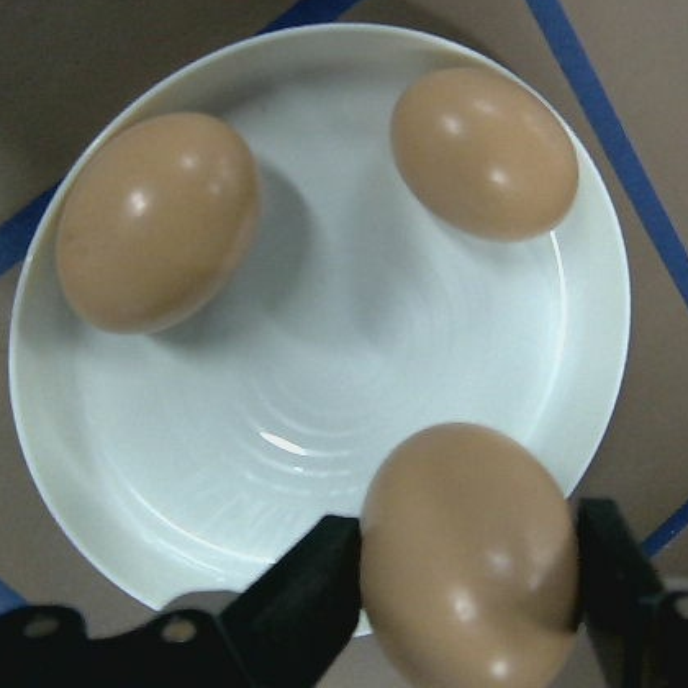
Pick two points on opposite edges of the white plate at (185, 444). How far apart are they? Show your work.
Actual size: about 18.4 cm
Edges: (10, 383), (613, 206)
Size in pixels = sqrt((613 - 10)^2 + (383 - 206)^2) = 628 px
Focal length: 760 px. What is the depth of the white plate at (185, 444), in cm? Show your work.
Distance from the camera = focal length * actual size / size in pixels = 760 * 18.4 / 628 = 22.3 cm
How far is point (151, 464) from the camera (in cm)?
22.2
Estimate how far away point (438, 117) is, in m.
0.202
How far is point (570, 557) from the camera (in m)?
0.136
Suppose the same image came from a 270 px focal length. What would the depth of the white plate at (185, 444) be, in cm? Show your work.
Distance from the camera = focal length * actual size / size in pixels = 270 * 18.4 / 628 = 7.9 cm
